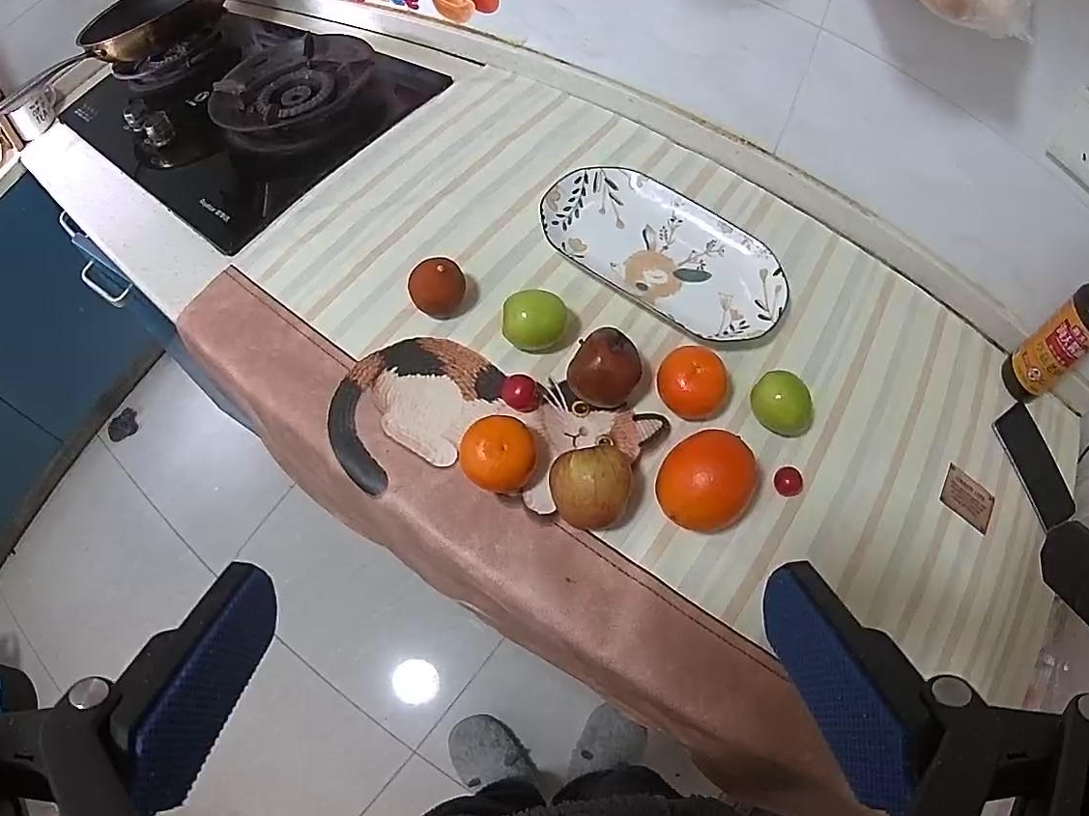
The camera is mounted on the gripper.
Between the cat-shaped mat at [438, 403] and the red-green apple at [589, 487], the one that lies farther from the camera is the cat-shaped mat.
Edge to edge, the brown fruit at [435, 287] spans 5.9 centimeters.
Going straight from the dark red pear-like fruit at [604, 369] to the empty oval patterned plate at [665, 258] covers 18.7 centimeters.
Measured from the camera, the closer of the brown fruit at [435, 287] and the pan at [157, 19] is the brown fruit.
